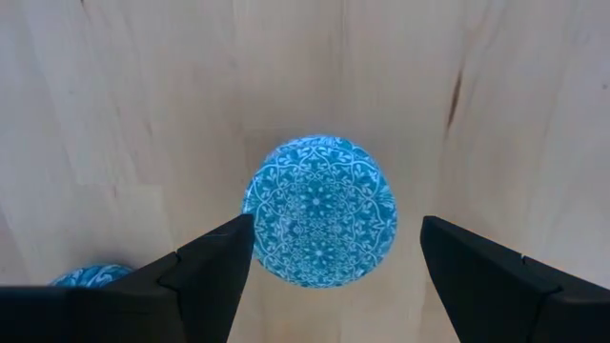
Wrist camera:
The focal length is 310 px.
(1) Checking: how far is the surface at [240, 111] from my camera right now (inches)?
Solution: 5.8 in, roughly.
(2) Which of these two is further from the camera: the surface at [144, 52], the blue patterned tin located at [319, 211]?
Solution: The surface at [144, 52] is more distant.
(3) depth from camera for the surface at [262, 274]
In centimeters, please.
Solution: Around 17.9 cm.
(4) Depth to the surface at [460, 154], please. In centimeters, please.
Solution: Roughly 15.1 cm.
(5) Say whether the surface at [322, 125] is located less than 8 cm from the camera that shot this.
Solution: no
